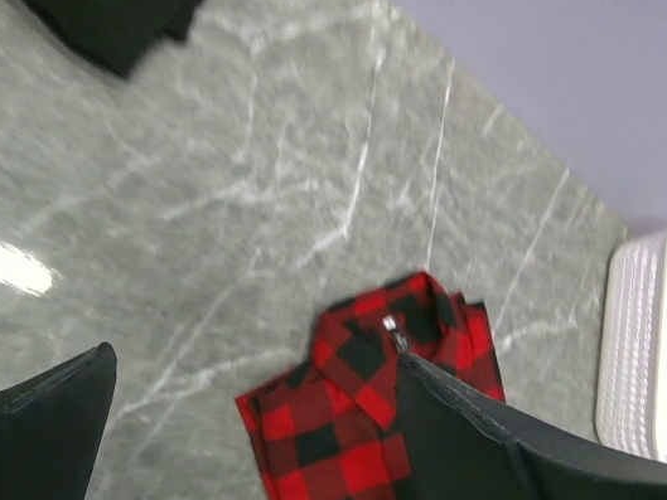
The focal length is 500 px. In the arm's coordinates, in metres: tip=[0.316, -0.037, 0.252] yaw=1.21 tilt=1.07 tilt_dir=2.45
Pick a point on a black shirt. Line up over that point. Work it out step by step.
Black shirt: pixel (117, 22)
Going straight down, the gripper lands at: (94, 352)
Gap right in the picture ≈ -0.002 m
Gap up in the picture ≈ 0.233 m
Picture right, in the arm's axes = (cos(yaw), sin(yaw)) = (cos(1.21), sin(1.21)) = (0.353, 0.936)
Picture up, in the arm's axes = (-sin(yaw), cos(yaw)) = (-0.936, 0.353)
Move = gap right × picture right + gap up × picture up = -0.002 × (0.353, 0.936) + 0.233 × (-0.936, 0.353) = (-0.219, 0.080) m
Goal = tip + move = (0.316, -0.037) + (-0.219, 0.080) = (0.097, 0.043) m
Distance to move = √((-0.219)² + 0.080²) = 0.233 m
Lined up before moving (within 0.02 m)? 0.233 ≥ 0.02, so no
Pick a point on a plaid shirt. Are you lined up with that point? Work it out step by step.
Plaid shirt: pixel (357, 462)
Going straight down, the gripper lands at: (94, 352)
Gap right in the picture ≈ 0.209 m
Gap up in the picture ≈ -0.091 m
Picture right, in the arm's axes = (cos(yaw), sin(yaw)) = (cos(1.21), sin(1.21)) = (0.353, 0.936)
Picture up, in the arm's axes = (-sin(yaw), cos(yaw)) = (-0.936, 0.353)
Move = gap right × picture right + gap up × picture up = 0.209 × (0.353, 0.936) + (-0.091) × (-0.936, 0.353) = (0.159, 0.164) m
Goal = tip + move = (0.316, -0.037) + (0.159, 0.164) = (0.475, 0.127) m
Distance to move = √(0.159² + 0.164²) = 0.228 m
Lined up (within 0.02 m)? 0.228 ≥ 0.02, so no
